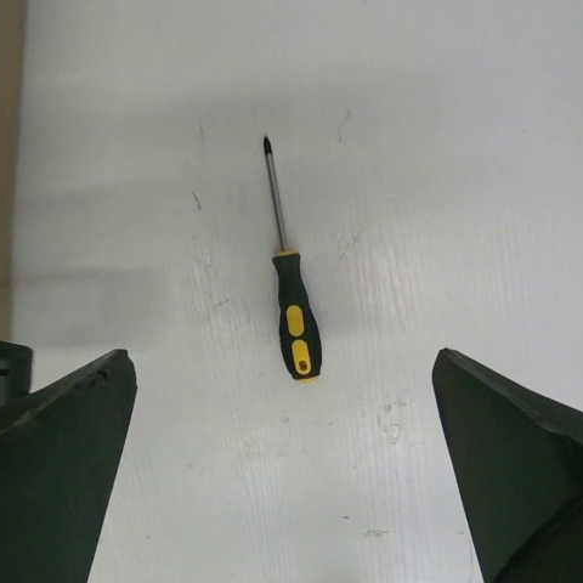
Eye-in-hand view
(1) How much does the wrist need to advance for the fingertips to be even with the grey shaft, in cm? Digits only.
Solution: 19.0
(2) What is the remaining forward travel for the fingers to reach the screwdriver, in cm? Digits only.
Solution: 11.3
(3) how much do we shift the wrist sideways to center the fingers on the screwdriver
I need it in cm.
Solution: 0.6 to the right
